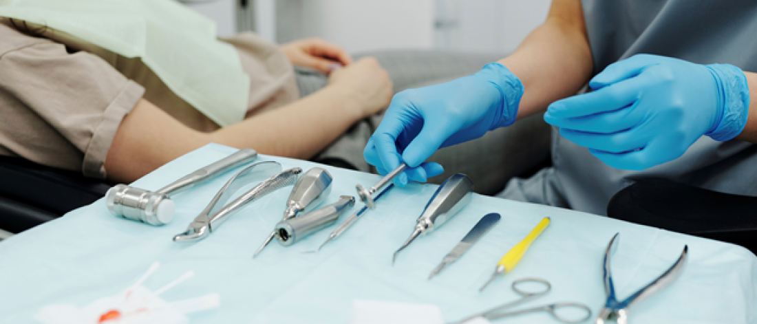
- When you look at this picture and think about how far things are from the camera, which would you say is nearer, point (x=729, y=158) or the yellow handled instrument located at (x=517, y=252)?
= yellow handled instrument located at (x=517, y=252)
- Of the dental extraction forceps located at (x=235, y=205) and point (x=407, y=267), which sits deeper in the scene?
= dental extraction forceps located at (x=235, y=205)
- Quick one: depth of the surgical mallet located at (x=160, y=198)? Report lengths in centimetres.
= 56.7
